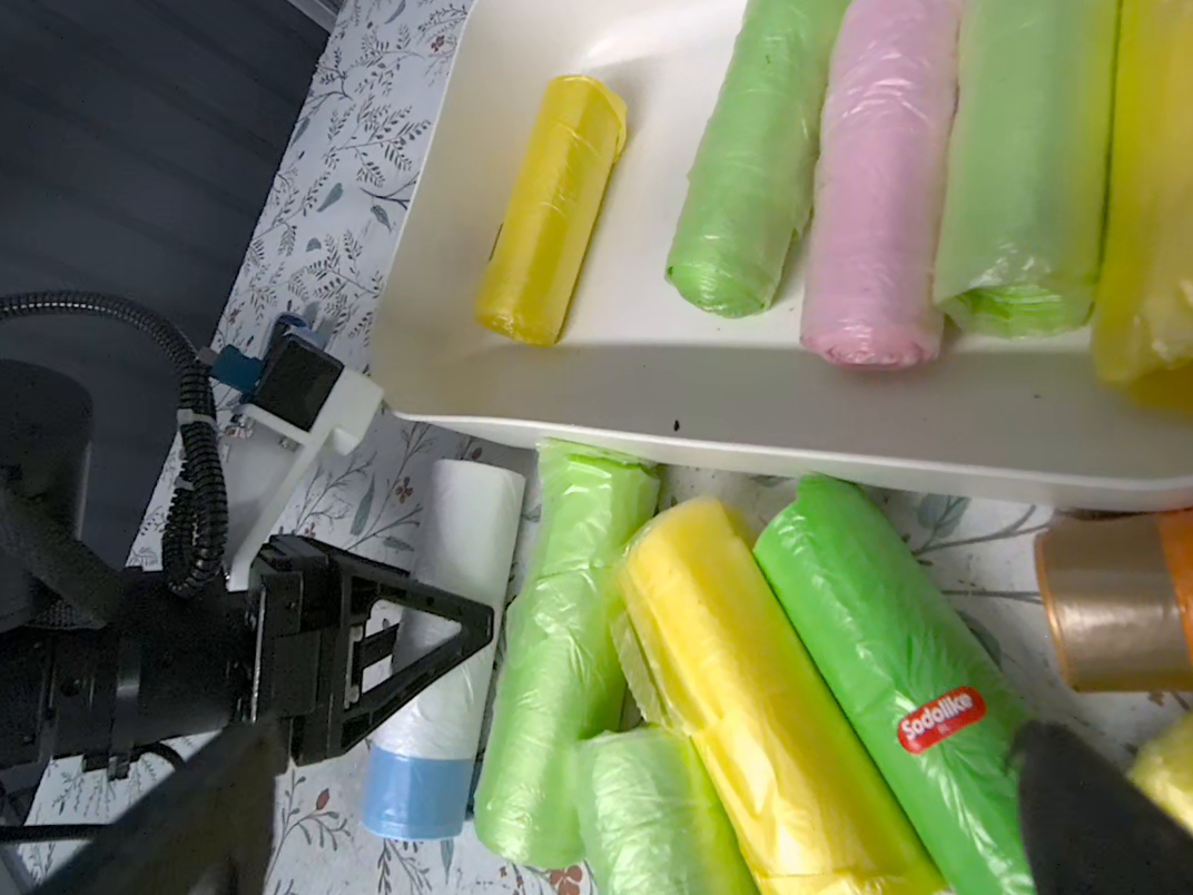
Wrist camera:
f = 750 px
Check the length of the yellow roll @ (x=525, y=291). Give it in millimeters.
approx. 132 millimeters
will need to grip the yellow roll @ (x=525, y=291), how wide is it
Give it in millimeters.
approx. 44 millimeters
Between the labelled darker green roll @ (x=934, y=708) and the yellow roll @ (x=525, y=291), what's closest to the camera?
the labelled darker green roll
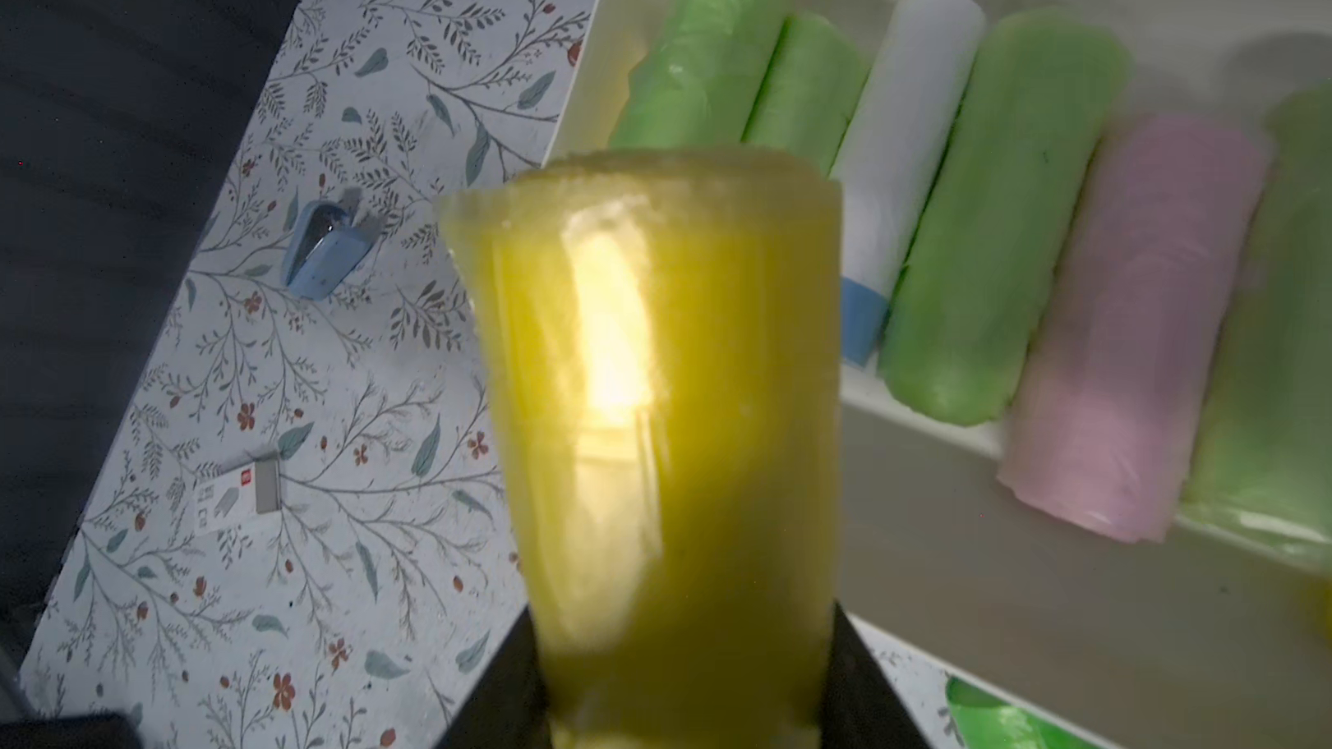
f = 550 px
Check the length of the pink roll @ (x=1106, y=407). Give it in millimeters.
approx. 131 millimeters
